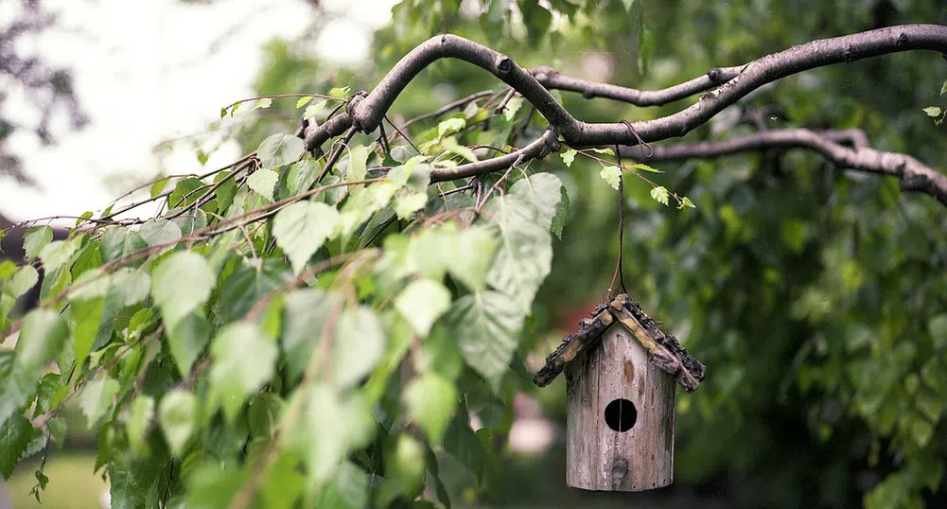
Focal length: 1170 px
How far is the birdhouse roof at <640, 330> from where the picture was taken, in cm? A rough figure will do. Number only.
117
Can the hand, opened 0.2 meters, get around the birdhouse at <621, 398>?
Yes.
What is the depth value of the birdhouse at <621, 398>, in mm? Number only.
1196
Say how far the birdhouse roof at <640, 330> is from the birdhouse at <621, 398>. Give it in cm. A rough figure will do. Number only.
8
